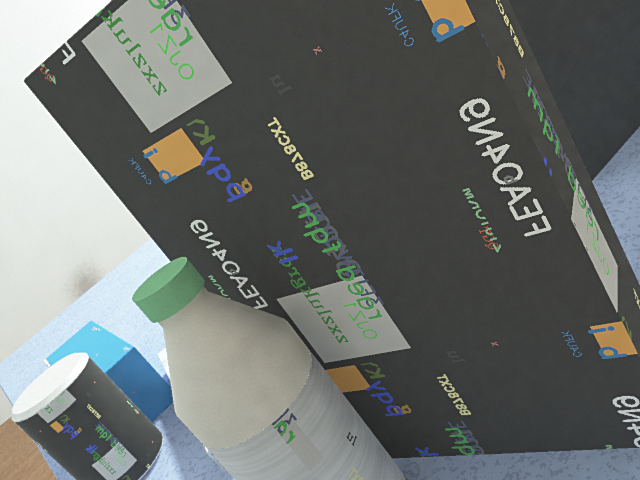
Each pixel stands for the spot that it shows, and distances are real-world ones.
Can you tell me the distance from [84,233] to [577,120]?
3.18 m

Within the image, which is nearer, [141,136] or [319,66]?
[319,66]

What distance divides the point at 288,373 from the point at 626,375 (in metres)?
0.15

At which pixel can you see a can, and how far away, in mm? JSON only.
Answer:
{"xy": [87, 422], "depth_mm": 471}

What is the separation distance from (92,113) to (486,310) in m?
0.20

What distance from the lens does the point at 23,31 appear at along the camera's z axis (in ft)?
9.94

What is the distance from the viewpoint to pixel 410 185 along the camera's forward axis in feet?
0.78

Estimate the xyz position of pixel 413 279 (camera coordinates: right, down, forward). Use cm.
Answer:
(4.2, 1.8, 26.6)

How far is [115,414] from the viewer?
48.9cm

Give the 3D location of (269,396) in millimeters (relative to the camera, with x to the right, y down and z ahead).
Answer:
(-22, 68, 257)

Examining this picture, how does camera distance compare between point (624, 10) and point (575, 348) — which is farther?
point (624, 10)

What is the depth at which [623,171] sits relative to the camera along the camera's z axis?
1.547 ft

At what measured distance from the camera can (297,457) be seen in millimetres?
266

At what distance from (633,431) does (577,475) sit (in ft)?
0.11

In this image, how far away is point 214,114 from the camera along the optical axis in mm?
254

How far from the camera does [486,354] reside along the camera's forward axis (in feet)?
0.91

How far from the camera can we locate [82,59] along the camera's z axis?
26.3cm

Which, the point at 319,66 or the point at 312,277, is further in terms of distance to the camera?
the point at 312,277
